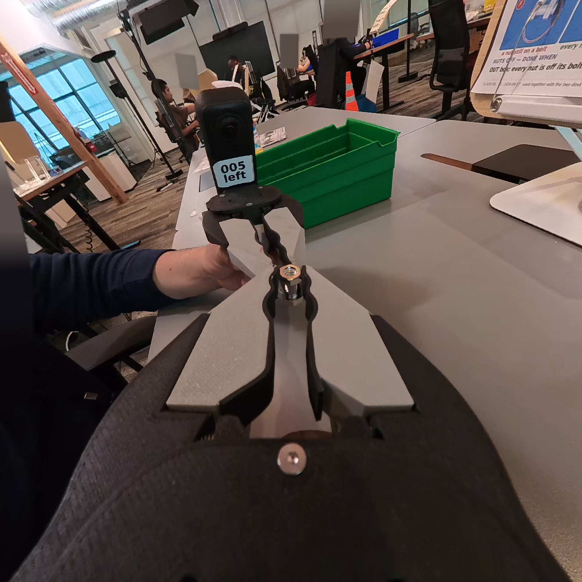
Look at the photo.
**Question:** How far is point column 513, row 388 from me, looking through this camera?
**Answer:** Point column 513, row 388 is at a depth of 18.5 cm.

**Question:** Where along the depth axis is point column 75, row 35, counting from the camera?
**Answer:** Point column 75, row 35 is at a depth of 465.0 cm.

**Question:** Between point column 471, row 522 and point column 369, row 385, how much farther out is the latter?
**Answer:** In this image, point column 369, row 385 is behind point column 471, row 522 by roughly 2.7 cm.

